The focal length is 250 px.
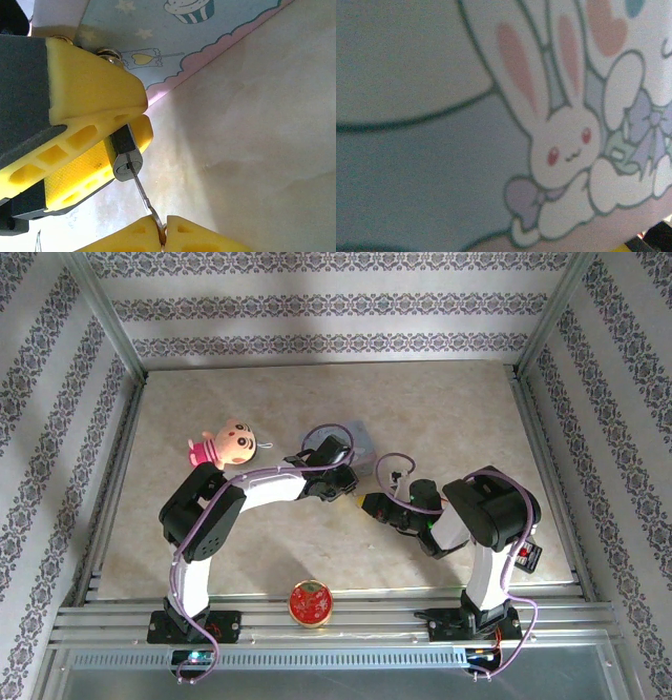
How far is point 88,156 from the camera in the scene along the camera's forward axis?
10.5cm

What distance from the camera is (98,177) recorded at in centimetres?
11.3

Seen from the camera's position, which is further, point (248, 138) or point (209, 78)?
point (209, 78)

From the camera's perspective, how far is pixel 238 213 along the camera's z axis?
0.287ft

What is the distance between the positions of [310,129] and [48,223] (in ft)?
1.878

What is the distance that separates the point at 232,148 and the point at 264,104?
0.020 metres

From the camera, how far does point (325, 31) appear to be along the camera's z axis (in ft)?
0.241

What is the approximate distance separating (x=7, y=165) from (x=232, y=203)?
0.075m

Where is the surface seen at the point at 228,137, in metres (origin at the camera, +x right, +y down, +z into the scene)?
(0.024, 0.005, 0.099)

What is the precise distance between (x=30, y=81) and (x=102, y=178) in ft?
0.205

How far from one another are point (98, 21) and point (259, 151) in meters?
0.075

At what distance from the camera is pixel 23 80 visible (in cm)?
6.7

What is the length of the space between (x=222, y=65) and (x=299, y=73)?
3.8 centimetres

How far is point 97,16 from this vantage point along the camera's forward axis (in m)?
0.090

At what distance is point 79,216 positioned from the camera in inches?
11.32

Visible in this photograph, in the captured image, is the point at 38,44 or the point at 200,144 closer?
the point at 38,44

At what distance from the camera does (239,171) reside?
0.298 feet

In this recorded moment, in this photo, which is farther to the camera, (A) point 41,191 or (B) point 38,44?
(A) point 41,191

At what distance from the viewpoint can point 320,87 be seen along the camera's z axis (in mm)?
71

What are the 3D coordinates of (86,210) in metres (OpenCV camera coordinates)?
(-0.087, 0.092, 0.259)

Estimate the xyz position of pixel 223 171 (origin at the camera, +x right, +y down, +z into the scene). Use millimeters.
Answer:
(22, 18, 98)
